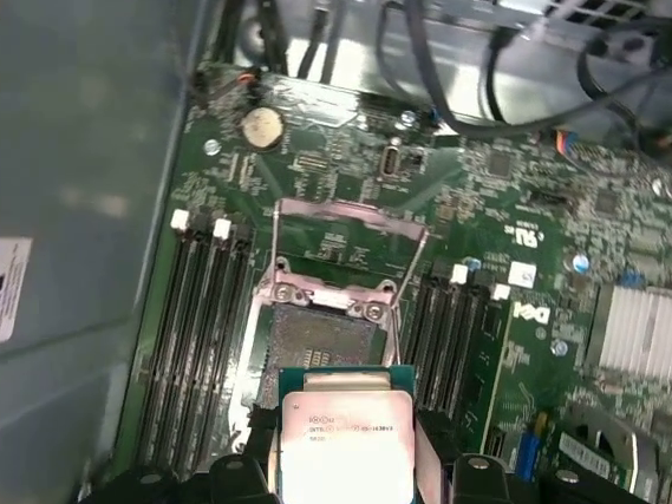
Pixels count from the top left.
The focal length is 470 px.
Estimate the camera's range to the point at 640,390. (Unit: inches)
Approximately 9.7 in.
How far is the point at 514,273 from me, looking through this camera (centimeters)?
24.3 cm or so.
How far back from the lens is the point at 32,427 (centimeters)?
Estimated at 15.7 cm.
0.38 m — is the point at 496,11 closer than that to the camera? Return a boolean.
true
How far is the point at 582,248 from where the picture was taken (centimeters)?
Estimated at 24.5 cm.
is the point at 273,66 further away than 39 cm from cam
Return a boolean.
false
